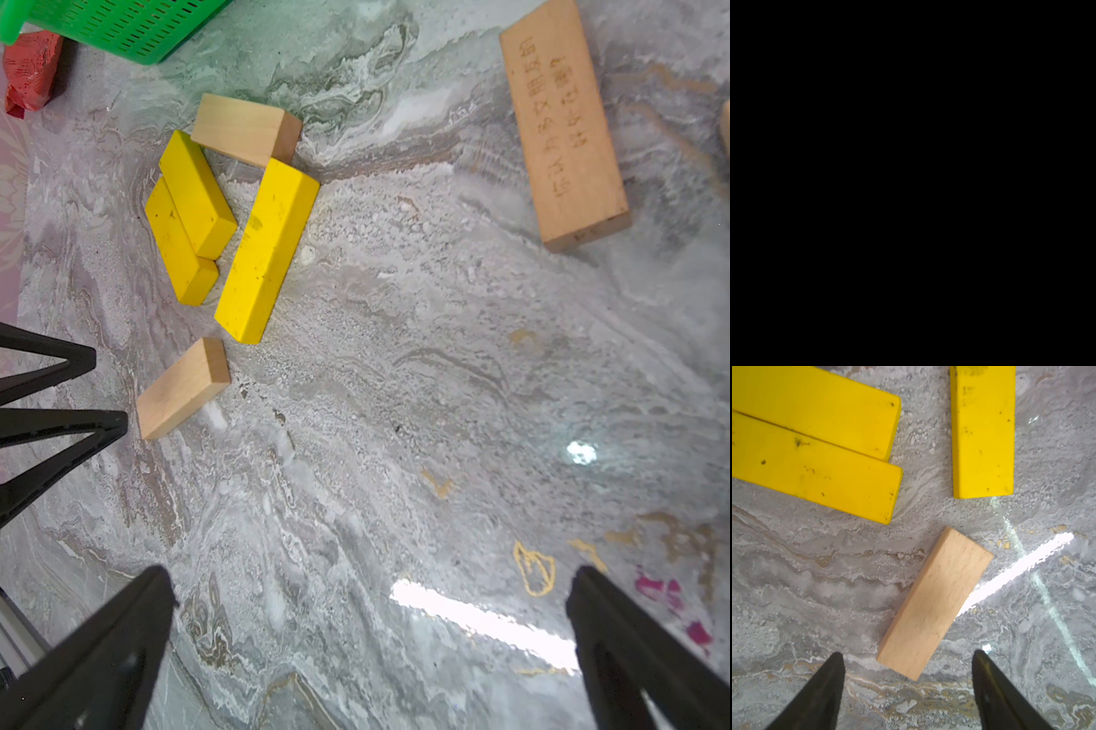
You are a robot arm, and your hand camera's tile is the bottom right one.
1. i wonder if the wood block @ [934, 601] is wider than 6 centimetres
No.
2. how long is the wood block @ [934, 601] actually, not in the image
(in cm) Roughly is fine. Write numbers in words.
Nine centimetres.
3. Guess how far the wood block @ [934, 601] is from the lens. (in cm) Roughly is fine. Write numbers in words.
Twelve centimetres.
